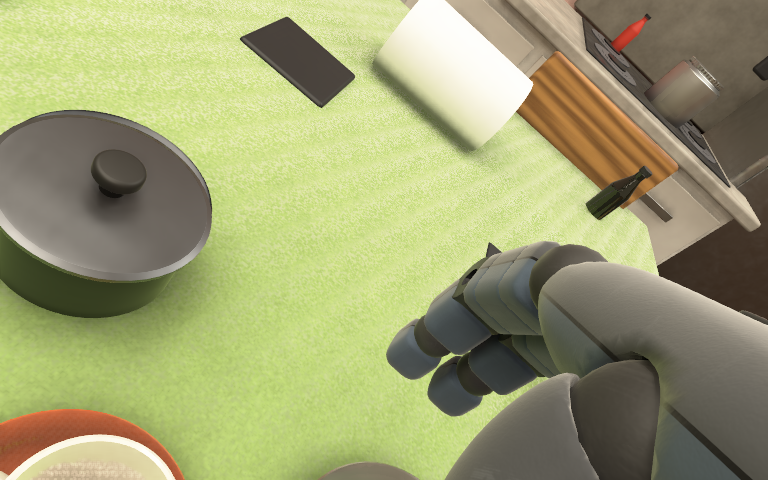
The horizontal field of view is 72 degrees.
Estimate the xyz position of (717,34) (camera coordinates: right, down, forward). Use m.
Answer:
(1.718, -1.059, 2.717)

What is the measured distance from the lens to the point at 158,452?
389 millimetres

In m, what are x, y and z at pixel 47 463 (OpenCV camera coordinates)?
(-0.197, 0.131, 0.309)

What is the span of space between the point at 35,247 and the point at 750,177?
9.191 ft

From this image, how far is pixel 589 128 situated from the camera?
1.466 metres

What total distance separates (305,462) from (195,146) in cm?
38.8

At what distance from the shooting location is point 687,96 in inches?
87.10

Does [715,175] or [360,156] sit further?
[715,175]

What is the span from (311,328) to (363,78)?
0.612 meters

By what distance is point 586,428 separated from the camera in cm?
6.6

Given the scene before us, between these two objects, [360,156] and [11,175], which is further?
[360,156]

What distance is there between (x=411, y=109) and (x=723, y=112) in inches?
102.52

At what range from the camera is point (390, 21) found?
131.5 centimetres

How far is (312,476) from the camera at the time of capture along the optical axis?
481 mm

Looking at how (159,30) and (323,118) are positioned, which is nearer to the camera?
(159,30)

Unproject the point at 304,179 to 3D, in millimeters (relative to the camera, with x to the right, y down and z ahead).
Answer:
(-110, -84, 732)

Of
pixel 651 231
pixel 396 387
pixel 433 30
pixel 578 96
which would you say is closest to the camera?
pixel 396 387

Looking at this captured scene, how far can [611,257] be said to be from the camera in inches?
50.08

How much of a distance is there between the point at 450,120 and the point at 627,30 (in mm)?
1913

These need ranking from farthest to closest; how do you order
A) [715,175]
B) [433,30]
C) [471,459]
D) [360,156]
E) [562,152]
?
[715,175]
[562,152]
[433,30]
[360,156]
[471,459]

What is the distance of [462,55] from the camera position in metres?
1.017

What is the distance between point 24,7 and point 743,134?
116.29 inches

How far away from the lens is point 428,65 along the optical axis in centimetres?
102.3
